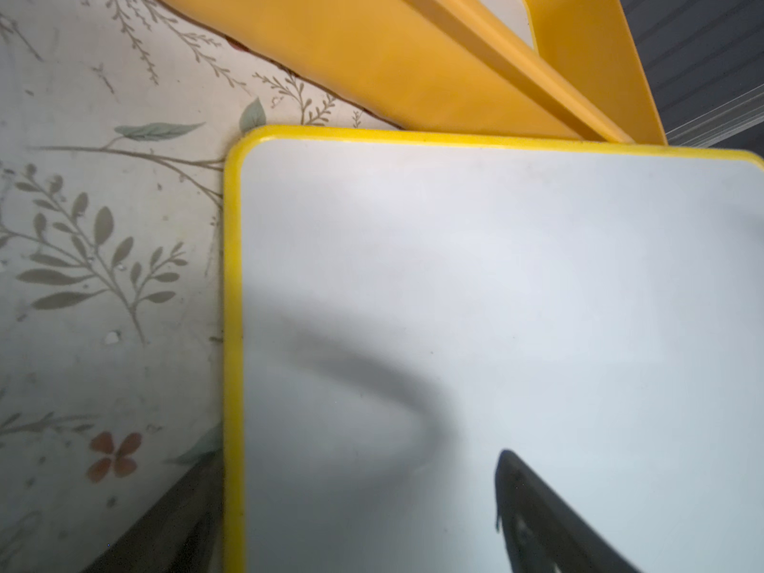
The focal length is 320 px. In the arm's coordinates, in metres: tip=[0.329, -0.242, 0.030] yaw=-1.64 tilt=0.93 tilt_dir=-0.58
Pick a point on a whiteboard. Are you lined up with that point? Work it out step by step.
Whiteboard: pixel (557, 301)
Where the gripper would land, going straight down: (344, 463)
Offset right in the picture ≈ 0.070 m
Offset up in the picture ≈ 0.051 m
Picture right, in the arm's axes = (cos(yaw), sin(yaw)) = (cos(-1.64), sin(-1.64)) = (-0.069, -0.998)
Picture up, in the arm's axes = (-sin(yaw), cos(yaw)) = (0.998, -0.069)
Move = offset right × picture right + offset up × picture up = 0.070 × (-0.069, -0.998) + 0.051 × (0.998, -0.069) = (0.046, -0.073) m
Target = tip + move = (0.329, -0.242) + (0.046, -0.073) = (0.375, -0.315) m
Length of the move = √(0.046² + (-0.073)²) = 0.086 m
Lined up (within 0.02 m)? 0.086 ≥ 0.02, so no
